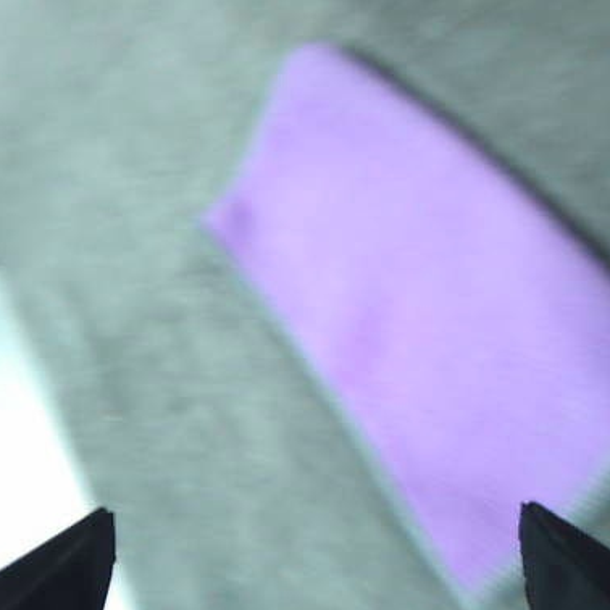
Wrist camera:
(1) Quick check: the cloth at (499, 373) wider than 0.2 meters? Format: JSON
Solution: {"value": false}
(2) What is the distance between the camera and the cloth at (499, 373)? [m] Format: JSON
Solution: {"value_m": 0.264}
